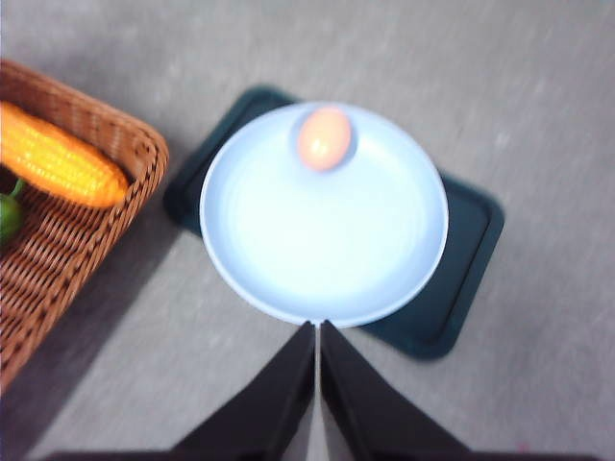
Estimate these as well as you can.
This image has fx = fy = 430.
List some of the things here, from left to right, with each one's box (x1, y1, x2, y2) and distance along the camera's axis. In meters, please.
- brown wicker basket: [0, 60, 168, 391]; 0.341 m
- yellow corn cob: [0, 101, 128, 207]; 0.325 m
- green pepper: [0, 179, 24, 247]; 0.325 m
- dark green tray: [164, 86, 504, 359]; 0.342 m
- light blue plate: [200, 103, 448, 328]; 0.364 m
- brown egg: [297, 107, 352, 171]; 0.360 m

